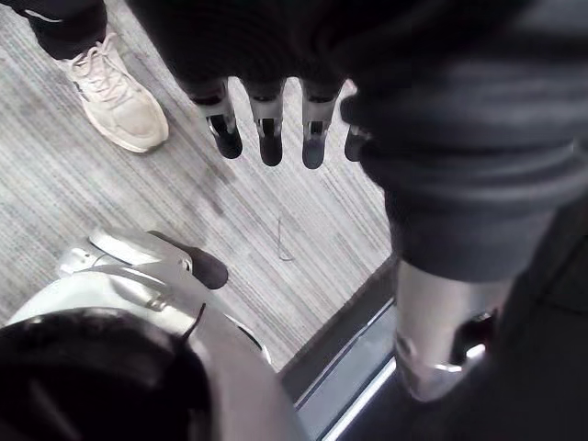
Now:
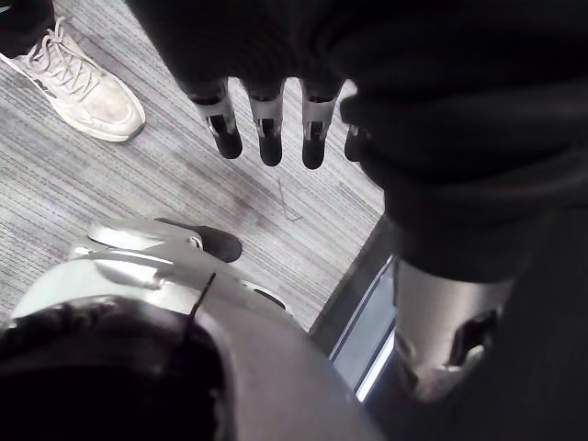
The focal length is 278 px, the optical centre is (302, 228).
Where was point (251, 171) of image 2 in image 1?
[255, 205]
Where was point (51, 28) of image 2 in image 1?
[100, 41]
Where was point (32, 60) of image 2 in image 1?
[75, 65]
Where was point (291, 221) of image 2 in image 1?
[283, 261]
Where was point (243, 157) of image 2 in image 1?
[250, 190]
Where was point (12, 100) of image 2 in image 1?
[47, 93]
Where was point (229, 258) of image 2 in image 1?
[213, 285]
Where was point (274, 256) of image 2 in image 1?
[257, 292]
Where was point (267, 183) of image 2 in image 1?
[268, 219]
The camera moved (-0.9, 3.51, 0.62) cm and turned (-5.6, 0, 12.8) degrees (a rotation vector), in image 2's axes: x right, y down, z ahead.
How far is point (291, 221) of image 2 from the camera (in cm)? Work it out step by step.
Match in image 1: (283, 261)
Lens distortion: small
Without the rotation = (283, 261) rotated by (5.6, 0, -12.8) degrees = (288, 237)
Parallax in y = 237 − 221 = 16 px
Pixels from centre = 237 − 228 = 9 px
Depth = (focal length × move down − pixels from centre × move ahead) / parallax = (278 × 3.51 − 9 × 0.62) / 16 = (975.78 − 5.58) / 16 = 970.2 / 16 = 60.6 cm
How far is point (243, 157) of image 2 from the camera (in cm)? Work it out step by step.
Match in image 1: (250, 190)
Lens distortion: small
Without the rotation = (250, 190) rotated by (5.6, 0, -12.8) degrees = (239, 175)
Parallax in y = 175 − 157 = 18 px
Pixels from centre = 175 − 228 = -53 px
Depth = (focal length × move down − pixels from centre × move ahead) / parallax = (278 × 3.51 − (-53) × 0.62) / 18 = (975.78 − (-32.86)) / 18 = 1008.64 / 18 = 56.0 cm
